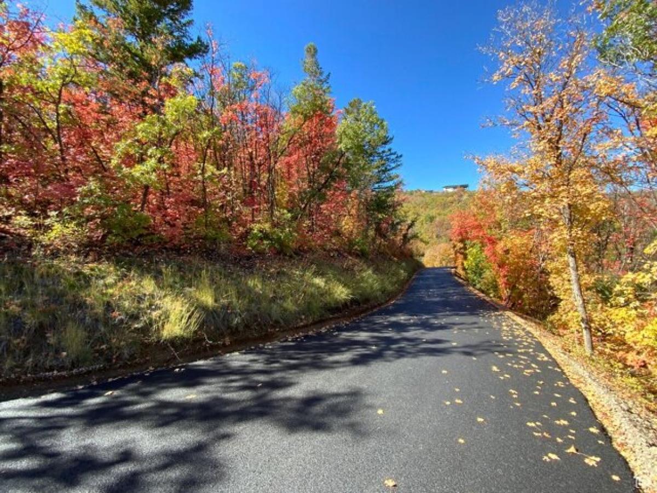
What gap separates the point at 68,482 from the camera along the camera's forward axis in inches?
79.5

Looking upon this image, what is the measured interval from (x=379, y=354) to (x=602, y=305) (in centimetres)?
720

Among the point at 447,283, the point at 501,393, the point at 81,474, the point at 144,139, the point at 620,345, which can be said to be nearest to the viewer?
the point at 81,474

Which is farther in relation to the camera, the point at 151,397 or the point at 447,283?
the point at 447,283

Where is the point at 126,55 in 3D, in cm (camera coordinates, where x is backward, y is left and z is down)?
(-927, 661, -626)

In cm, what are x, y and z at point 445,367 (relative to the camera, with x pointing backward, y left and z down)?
(-457, -188, 195)

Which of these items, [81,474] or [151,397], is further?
[151,397]

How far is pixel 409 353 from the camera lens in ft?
17.1

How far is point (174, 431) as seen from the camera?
8.62 ft

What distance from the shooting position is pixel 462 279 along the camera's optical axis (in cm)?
2798

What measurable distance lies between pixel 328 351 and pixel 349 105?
17276mm

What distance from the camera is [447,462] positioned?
2389 millimetres

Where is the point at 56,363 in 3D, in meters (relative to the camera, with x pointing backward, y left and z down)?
(-3.57, 3.43, 1.48)

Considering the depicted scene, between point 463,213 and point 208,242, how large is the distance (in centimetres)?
2118

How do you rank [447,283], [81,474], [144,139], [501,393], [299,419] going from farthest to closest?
[447,283], [144,139], [501,393], [299,419], [81,474]

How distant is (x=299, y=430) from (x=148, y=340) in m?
2.91

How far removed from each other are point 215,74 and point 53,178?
19.3ft

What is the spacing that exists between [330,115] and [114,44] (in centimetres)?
827

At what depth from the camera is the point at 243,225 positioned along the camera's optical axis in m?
9.29

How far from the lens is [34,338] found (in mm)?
3684

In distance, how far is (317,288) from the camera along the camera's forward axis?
26.2 feet

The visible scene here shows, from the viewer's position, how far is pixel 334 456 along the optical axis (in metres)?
2.41

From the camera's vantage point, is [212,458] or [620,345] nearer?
[212,458]
